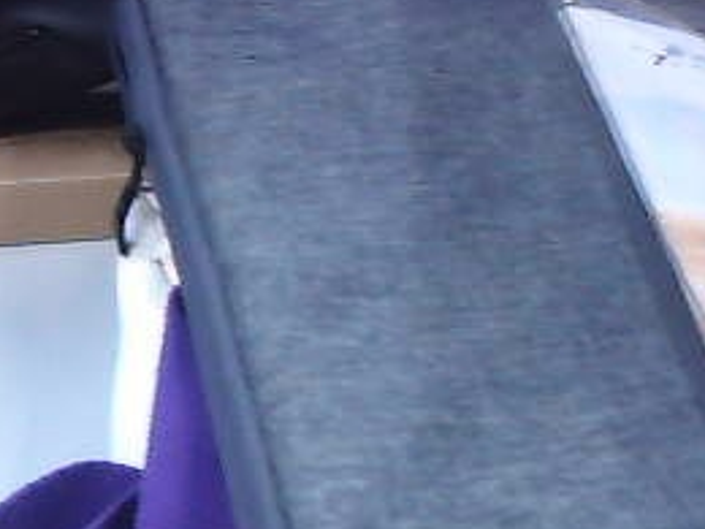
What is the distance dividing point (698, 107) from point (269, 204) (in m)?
0.113

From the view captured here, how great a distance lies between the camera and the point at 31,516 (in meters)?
0.264

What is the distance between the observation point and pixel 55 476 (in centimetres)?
27.2

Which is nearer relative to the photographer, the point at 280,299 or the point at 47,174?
the point at 280,299

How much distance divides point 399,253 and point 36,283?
0.242 meters

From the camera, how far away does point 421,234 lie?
0.266m

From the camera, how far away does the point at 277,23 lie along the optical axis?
346 millimetres

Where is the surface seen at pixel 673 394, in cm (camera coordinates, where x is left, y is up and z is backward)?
(-5.8, -2.3, -22.1)

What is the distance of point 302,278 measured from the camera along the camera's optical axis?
25.2cm

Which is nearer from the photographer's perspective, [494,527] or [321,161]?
[494,527]

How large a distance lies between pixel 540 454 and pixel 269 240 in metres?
0.083

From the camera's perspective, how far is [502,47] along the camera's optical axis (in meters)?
0.339

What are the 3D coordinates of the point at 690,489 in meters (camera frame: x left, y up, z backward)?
(-0.056, -0.037, -0.201)

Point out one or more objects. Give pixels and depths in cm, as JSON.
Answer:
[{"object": "grey sleeve case", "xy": [473, 419], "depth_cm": 21.7}]

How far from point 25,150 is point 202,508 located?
31.3 cm

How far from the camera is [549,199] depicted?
0.277 m

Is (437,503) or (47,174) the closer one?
(437,503)

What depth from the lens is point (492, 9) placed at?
0.359m
